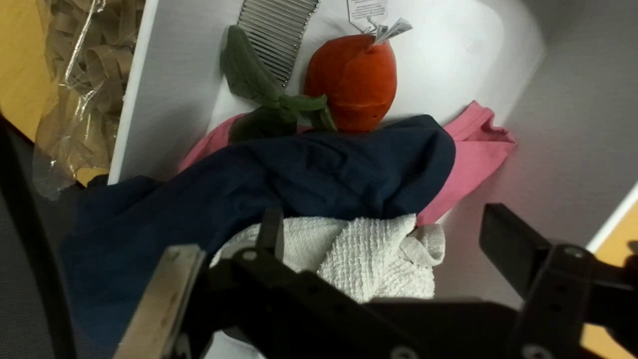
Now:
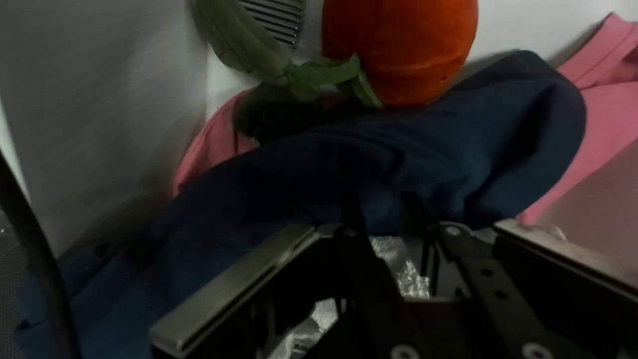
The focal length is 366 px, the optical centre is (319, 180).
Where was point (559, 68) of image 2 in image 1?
[444, 127]
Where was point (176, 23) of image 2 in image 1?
[211, 58]
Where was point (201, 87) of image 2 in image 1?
[211, 106]
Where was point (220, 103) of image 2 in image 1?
[220, 121]
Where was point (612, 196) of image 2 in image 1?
[474, 211]
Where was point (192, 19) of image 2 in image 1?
[219, 59]
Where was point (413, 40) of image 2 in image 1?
[359, 90]
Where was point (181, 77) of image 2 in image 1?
[204, 94]
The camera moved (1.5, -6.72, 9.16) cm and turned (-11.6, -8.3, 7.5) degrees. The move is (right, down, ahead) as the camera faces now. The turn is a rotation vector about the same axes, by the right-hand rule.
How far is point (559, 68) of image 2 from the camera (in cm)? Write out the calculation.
In image 1: (444, 127)
Lens distortion: small
Without the rotation = (444, 127) rotated by (11.6, 8.3, -7.5) degrees = (502, 20)
Disparity in x = 502 - 559 = -57 px
Pixels from centre = 502 - 319 = 183 px
Depth = (focal length × move right - pixels from centre × move ahead) / disparity = (366 × 1.5 - 183 × 9.16) / (-57) = (549 - 1676.28) / (-57) = -1127.28 / (-57) = 19.8 cm
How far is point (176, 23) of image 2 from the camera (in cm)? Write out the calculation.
In image 1: (211, 58)
Lens distortion: small
Without the rotation = (211, 58) rotated by (11.6, 8.3, -7.5) degrees = (239, -12)
Disparity in x = 239 - 176 = 63 px
Pixels from centre = 239 - 319 = -80 px
Depth = (focal length × move right - pixels from centre × move ahead) / disparity = (366 × 1.5 - (-80) × 9.16) / 63 = (549 - (-732.8)) / 63 = 1281.8 / 63 = 20.3 cm
